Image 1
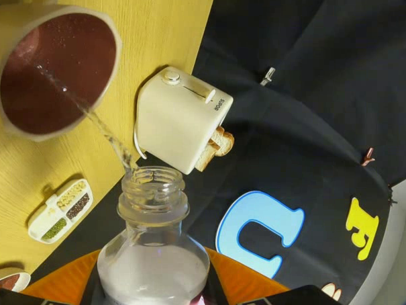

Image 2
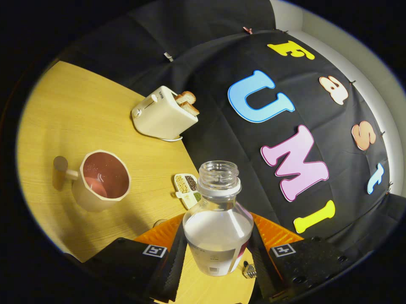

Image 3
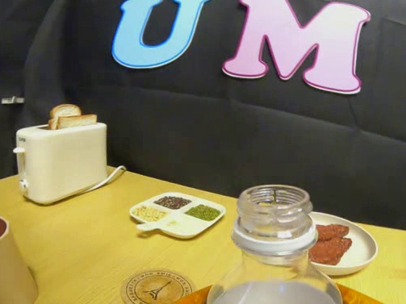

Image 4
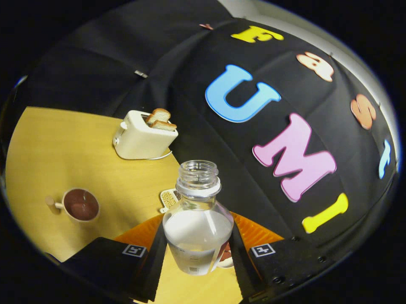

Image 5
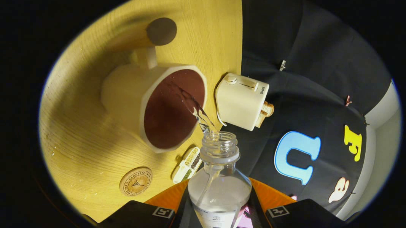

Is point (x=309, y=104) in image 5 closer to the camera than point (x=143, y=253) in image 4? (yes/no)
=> No
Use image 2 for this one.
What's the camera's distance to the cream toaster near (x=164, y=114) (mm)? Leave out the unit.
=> 391
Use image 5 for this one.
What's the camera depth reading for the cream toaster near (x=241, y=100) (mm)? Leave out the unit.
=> 344
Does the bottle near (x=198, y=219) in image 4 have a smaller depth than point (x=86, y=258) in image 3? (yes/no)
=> Yes
